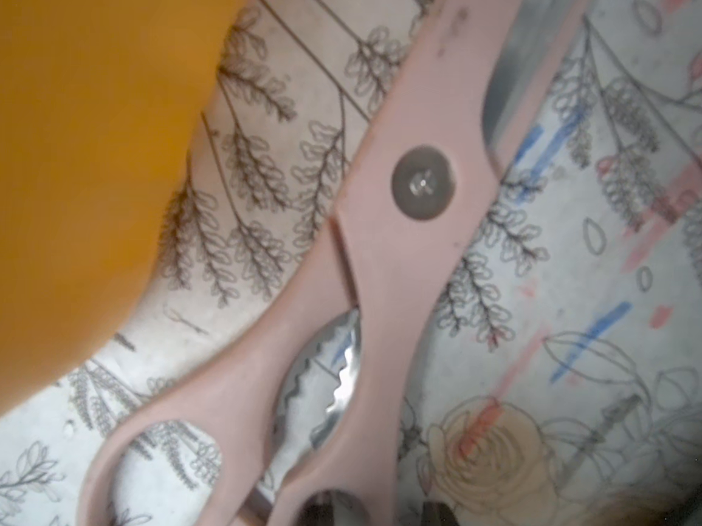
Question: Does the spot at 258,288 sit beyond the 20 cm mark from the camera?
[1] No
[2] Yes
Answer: [1] No

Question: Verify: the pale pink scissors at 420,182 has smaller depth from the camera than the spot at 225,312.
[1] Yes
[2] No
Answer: [1] Yes

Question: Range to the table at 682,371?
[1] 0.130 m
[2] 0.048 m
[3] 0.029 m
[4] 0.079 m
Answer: [4] 0.079 m

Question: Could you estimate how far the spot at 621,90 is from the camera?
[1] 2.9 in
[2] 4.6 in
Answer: [1] 2.9 in

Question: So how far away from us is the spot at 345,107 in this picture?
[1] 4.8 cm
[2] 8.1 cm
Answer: [2] 8.1 cm

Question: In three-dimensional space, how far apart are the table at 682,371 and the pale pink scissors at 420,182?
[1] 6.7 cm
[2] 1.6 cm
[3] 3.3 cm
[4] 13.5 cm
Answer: [1] 6.7 cm

